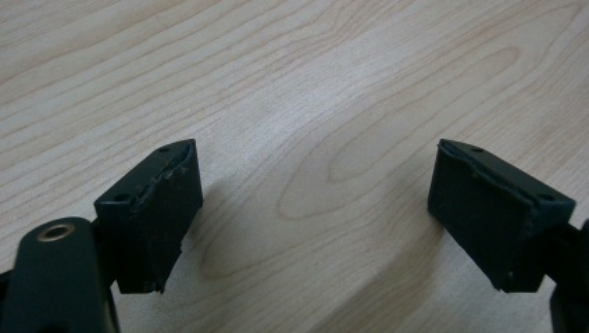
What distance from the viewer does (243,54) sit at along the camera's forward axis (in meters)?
0.131

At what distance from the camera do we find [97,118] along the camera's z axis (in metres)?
0.118

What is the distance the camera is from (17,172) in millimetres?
108

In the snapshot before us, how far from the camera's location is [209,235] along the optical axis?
99 mm

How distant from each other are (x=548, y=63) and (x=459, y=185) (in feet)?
0.323

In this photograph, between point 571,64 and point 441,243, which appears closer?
point 441,243

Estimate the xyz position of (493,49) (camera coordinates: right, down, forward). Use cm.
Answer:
(8.8, -5.2, 13.2)

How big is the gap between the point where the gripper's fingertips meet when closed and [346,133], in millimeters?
18

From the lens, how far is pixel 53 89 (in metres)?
0.123

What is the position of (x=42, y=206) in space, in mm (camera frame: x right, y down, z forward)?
(-87, 14, 103)

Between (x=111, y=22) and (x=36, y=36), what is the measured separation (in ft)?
0.108

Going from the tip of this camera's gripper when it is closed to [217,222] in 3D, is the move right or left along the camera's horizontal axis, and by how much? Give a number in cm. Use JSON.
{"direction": "left", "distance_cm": 3.0}

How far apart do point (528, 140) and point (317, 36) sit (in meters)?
0.095

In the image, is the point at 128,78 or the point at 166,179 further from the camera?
the point at 128,78

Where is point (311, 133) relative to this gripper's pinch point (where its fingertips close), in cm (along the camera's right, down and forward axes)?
(0.2, -0.8, 0.7)

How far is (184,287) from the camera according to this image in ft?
0.302

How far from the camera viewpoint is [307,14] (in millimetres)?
141

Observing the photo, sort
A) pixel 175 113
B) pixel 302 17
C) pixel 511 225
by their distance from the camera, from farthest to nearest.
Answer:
pixel 302 17
pixel 175 113
pixel 511 225

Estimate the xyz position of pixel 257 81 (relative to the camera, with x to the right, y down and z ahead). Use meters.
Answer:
(-0.015, -0.036, 0.125)

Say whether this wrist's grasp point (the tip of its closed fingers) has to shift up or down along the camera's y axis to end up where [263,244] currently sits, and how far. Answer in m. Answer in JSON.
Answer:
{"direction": "down", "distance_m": 0.030}

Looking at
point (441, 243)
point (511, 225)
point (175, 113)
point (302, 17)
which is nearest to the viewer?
point (511, 225)

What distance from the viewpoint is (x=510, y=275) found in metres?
0.065

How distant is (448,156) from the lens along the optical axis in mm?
80

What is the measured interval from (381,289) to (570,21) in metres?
0.154

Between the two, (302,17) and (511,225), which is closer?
(511,225)

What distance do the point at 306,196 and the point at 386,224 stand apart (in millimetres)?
28
